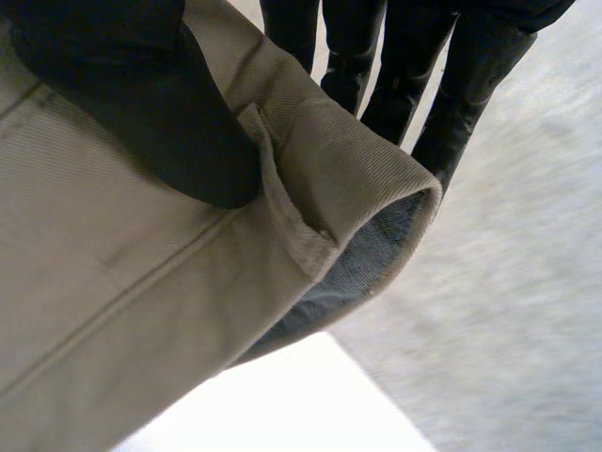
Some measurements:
Operator: Report the depth value at the point at (585, 54). Roughly is fine.
Robot: 23 in
Operator: please estimate depth for the point at (587, 244)
Roughly is fine.
Robot: 24 in
Operator: Estimate how far the point at (581, 272) lies from the point at (493, 185) in the physical scene. Roughly is fine.
Robot: 8 in
Operator: Work out how far the point at (498, 347) is from the camera's viewpoint. Roughly is fine.
Robot: 26 in
